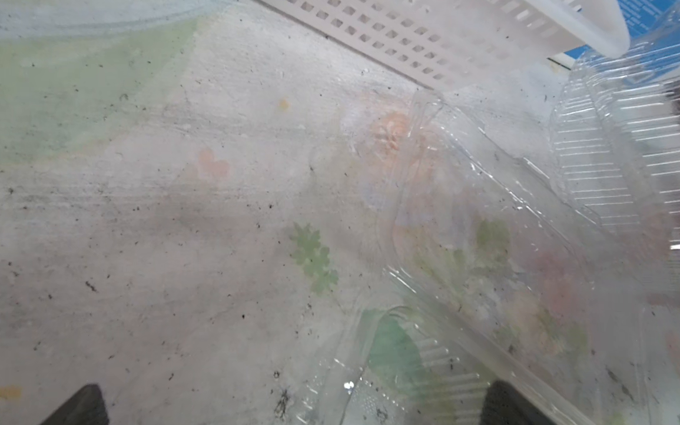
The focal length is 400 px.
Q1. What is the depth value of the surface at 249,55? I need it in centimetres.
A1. 21.6 cm.

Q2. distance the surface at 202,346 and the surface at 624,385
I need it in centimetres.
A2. 30.1 cm.

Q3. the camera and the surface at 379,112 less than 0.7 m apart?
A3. Yep.

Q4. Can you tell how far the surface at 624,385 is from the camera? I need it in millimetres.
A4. 309 mm.

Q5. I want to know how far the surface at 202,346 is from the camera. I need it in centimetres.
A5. 15.7 cm.

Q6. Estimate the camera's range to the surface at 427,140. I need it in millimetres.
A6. 278 mm.

